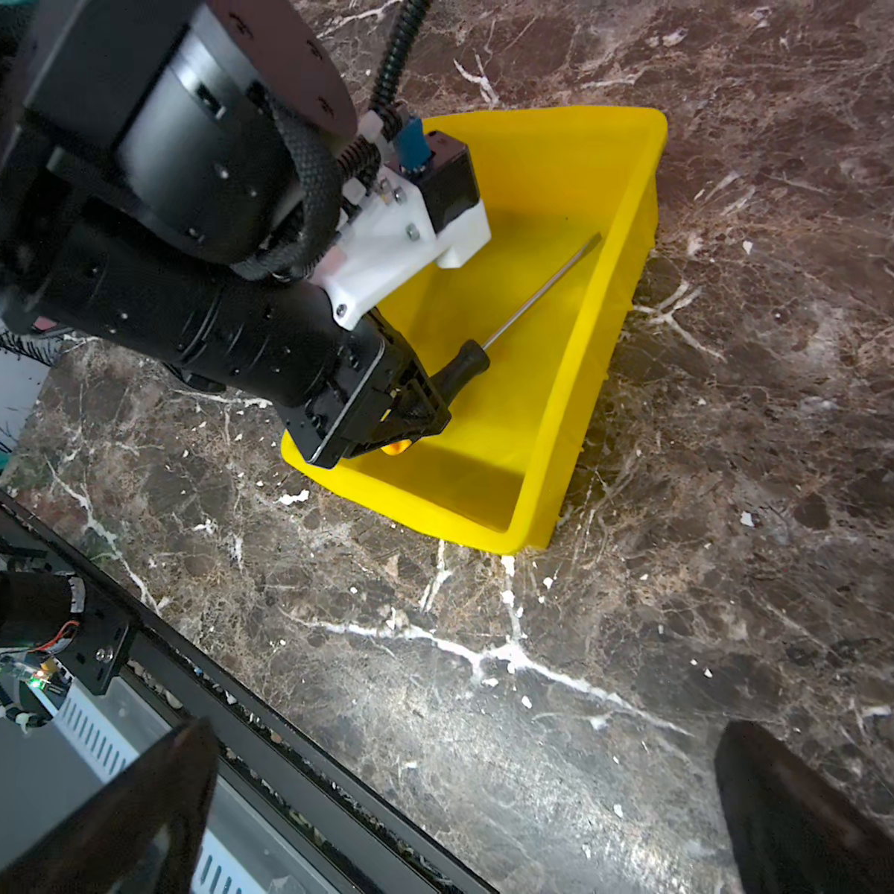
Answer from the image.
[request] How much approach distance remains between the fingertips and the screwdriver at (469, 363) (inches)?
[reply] 9.5in
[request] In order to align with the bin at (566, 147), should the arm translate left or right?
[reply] Right
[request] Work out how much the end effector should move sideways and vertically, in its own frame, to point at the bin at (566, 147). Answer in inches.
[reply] Right: 2.7in and up: 4.3in
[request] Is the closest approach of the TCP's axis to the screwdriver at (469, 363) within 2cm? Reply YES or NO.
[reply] YES
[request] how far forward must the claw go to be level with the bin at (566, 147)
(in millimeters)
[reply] 292mm
